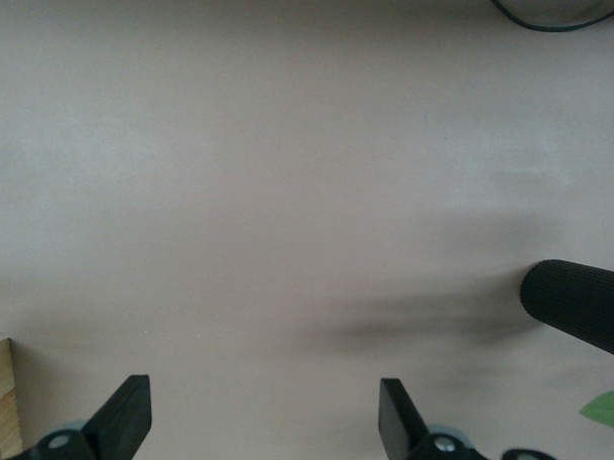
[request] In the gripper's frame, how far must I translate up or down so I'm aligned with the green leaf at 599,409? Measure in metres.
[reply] Down 0.141 m
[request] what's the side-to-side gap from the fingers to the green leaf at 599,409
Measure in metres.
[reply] Right 0.334 m
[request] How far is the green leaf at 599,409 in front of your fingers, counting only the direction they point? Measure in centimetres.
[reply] 22.5 cm
